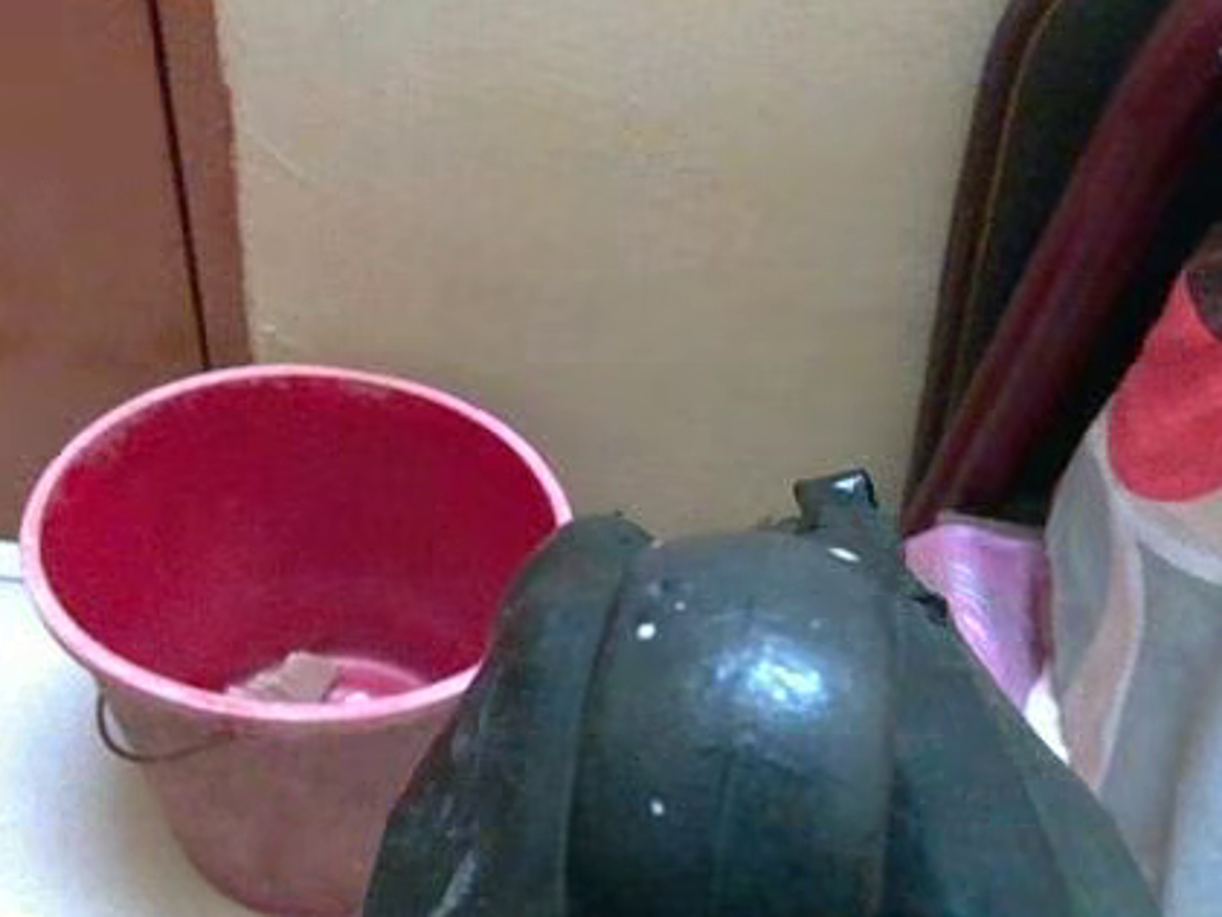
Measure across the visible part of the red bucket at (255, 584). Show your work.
Physical size: about 27.5 cm
Edges: (149, 786), (367, 375)
Size in pixels = sqrt((367 - 149)^2 + (786 - 375)^2) = 465 px
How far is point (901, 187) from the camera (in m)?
0.67
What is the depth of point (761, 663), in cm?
6.1
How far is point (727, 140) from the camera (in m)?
0.66
